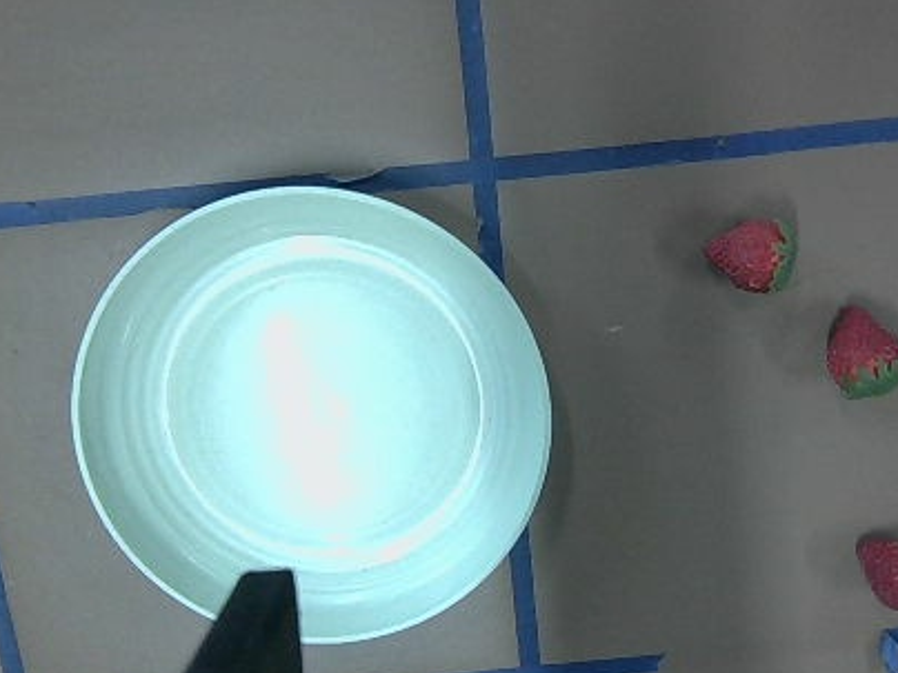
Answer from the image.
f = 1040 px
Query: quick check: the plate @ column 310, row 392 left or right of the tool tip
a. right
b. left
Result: b
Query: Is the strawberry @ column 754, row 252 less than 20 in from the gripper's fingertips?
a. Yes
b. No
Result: a
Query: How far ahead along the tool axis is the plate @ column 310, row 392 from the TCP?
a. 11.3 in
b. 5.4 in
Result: a
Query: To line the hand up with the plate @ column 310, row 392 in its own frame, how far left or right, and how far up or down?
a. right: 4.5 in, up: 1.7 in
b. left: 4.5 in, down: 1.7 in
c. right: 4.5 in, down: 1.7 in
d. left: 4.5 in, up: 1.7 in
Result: b
